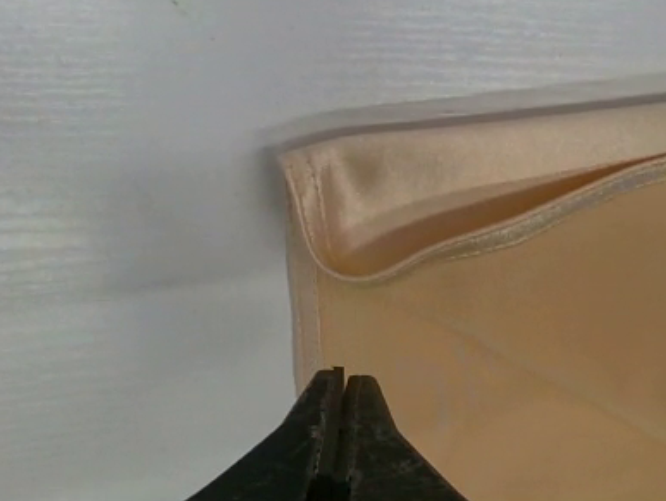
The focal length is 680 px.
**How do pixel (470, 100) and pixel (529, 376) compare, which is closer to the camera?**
pixel (470, 100)

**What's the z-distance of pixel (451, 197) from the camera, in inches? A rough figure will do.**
7

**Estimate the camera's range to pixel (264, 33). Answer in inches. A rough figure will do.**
6

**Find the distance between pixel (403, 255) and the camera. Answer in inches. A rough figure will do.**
7

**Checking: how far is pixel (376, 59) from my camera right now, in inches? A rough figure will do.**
6

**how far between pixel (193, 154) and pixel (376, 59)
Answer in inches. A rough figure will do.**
2

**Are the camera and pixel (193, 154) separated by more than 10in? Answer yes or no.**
No

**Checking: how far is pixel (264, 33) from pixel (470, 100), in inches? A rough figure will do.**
2

